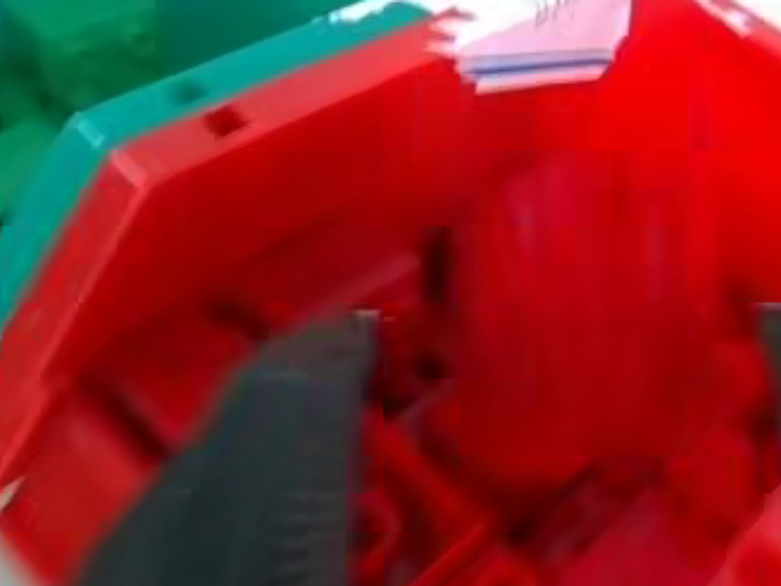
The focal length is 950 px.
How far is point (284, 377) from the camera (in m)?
0.08
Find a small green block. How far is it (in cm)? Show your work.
Pixel: (84, 32)
Opposite edges: (28, 60), (155, 19)
Apparent size = √((155 − 28)² + (60 − 19)²) = 133 px
Actual size ≈ 3.3 cm
Depth = focal length × actual size ÷ apparent size = 950 × 3.3 ÷ 133 = 23.6 cm
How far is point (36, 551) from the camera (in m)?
0.15
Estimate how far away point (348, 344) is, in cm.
8.9
